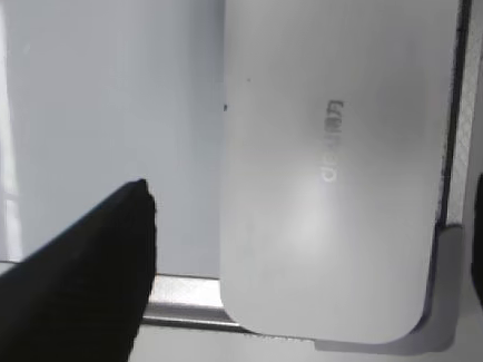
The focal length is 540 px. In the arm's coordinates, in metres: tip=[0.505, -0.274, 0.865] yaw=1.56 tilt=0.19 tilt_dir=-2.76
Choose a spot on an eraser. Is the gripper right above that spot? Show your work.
Eraser: pixel (337, 114)
Spot straight below the gripper: (318, 162)
Offset right in the image ≈ 0.005 m
Offset up in the image ≈ 0.014 m
Image right, in the arm's axes = (cos(yaw), sin(yaw)) = (cos(1.56), sin(1.56)) = (0.011, 1.000)
Image up, in the arm's axes = (-sin(yaw), cos(yaw)) = (-1.000, 0.011)
Move = offset right × image right + offset up × image up = 0.005 × (0.011, 1.000) + 0.014 × (-1.000, 0.011) = (-0.014, 0.005) m
Target = tip + move = (0.505, -0.274) + (-0.014, 0.005) = (0.491, -0.269) m
Length of the move = √((-0.014)² + 0.005²) = 0.015 m
Lined up (within 0.02 m)? 0.015 < 0.02, so yes
